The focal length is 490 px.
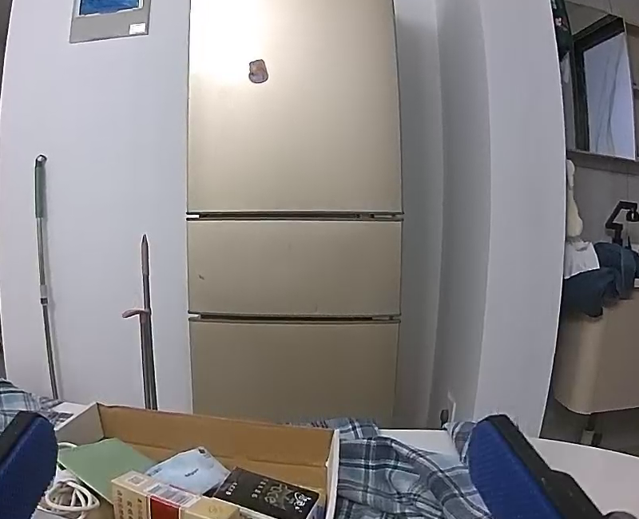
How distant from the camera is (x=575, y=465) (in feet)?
1.390

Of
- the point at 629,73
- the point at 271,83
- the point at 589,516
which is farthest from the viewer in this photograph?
the point at 629,73

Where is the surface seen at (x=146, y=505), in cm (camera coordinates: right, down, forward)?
(-10.6, 15.7, 27.0)

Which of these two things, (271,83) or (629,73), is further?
(629,73)

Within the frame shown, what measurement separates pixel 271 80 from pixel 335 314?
1.952 ft

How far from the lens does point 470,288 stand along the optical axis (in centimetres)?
141.6

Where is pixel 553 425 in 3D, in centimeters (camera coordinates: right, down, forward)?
(94.6, 64.3, 171.9)

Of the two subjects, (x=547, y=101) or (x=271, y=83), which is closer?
(x=271, y=83)

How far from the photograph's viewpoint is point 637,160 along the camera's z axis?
165.6 centimetres

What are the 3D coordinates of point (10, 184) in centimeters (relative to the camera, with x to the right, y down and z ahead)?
(-120.5, -30.8, 164.6)

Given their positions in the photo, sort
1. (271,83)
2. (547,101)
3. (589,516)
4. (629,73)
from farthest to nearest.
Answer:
(629,73), (547,101), (271,83), (589,516)

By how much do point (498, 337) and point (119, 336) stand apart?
1.314m

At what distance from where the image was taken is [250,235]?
117.6 centimetres

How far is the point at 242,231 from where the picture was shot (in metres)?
1.175

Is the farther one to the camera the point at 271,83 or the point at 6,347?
the point at 6,347

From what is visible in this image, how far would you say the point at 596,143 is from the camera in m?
1.759

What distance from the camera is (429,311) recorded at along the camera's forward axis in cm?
174.7

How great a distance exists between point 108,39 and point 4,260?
3.182ft

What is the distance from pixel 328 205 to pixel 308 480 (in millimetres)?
837

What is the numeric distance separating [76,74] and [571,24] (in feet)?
6.547

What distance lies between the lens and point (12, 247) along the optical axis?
1666mm

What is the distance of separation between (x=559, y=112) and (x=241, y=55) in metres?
0.888

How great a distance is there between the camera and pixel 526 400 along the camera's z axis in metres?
1.318
